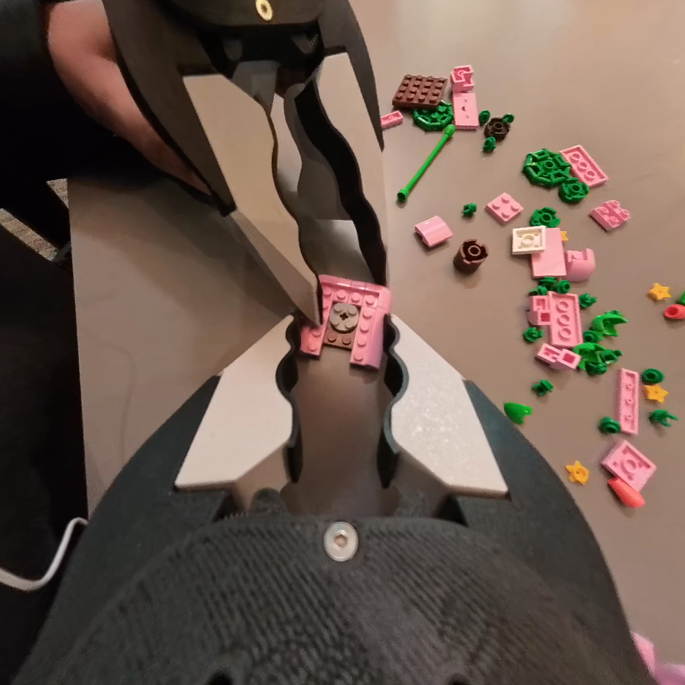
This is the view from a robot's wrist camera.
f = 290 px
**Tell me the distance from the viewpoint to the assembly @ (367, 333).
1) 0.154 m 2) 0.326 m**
1

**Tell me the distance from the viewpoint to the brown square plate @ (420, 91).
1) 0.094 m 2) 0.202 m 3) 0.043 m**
2

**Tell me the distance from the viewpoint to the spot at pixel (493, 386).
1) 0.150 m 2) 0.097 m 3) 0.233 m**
1

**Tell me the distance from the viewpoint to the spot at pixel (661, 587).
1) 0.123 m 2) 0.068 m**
1

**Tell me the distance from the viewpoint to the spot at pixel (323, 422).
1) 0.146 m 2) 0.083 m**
1

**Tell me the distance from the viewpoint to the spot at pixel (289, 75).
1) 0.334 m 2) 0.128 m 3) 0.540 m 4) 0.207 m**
2

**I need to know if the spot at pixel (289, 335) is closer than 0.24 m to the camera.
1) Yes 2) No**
1

